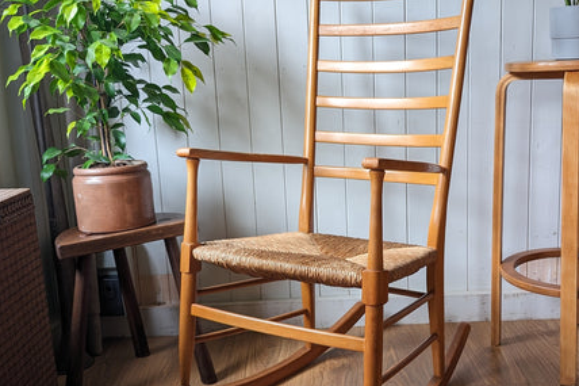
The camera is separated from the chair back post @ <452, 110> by 220.7cm.
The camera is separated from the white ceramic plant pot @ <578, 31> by 228.4cm.
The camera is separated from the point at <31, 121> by 251.3cm.
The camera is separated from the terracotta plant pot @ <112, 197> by 228.6cm.
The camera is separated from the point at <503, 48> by 260.3cm.
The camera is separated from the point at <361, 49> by 258.8cm.
